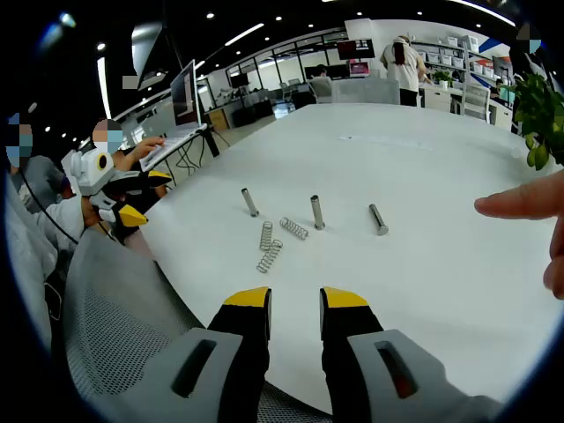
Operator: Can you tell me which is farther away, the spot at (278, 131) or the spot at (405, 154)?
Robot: The spot at (278, 131).
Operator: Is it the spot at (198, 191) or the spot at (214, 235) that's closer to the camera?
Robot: The spot at (214, 235) is closer.
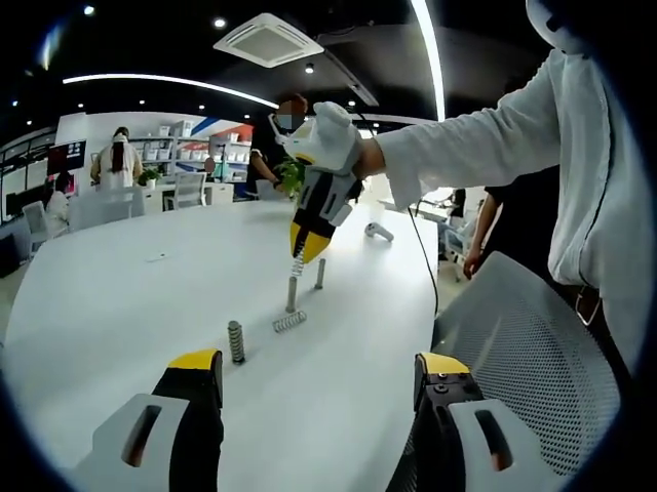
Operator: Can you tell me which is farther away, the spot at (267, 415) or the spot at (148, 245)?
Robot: The spot at (148, 245).
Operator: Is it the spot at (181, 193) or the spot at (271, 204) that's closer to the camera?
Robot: The spot at (271, 204) is closer.
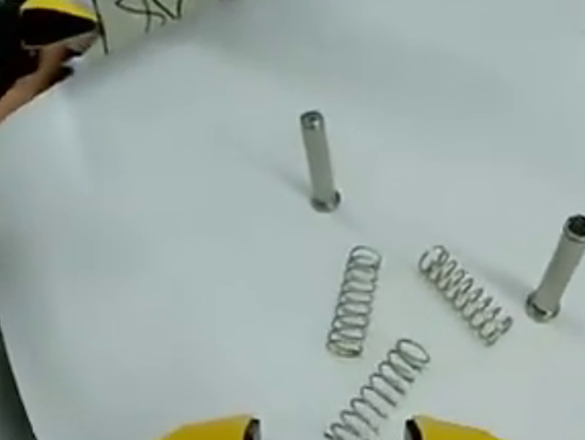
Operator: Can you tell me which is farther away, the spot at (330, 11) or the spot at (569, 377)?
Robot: The spot at (330, 11).
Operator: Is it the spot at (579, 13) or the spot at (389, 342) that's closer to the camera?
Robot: The spot at (389, 342) is closer.
